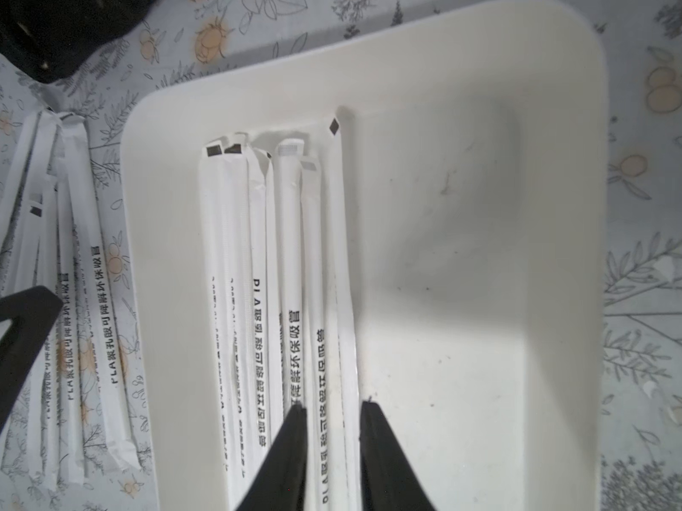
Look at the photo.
Measured in 3D, the distance from the storage box at [460, 265] to the spot at [488, 195] is 1.2in.
The spot at [405, 448] lies at a distance from the spot at [33, 487] of about 12.9in.
Between the spot at [215, 53] and the spot at [337, 262], the distance is 5.1in.
The storage box at [460, 265] appears at a camera distance of 5.2in.
From the look of it, the spot at [488, 195] is 5.0in from the camera.
The spot at [215, 53] is more remote from the camera than the spot at [456, 249] by 1.0in.
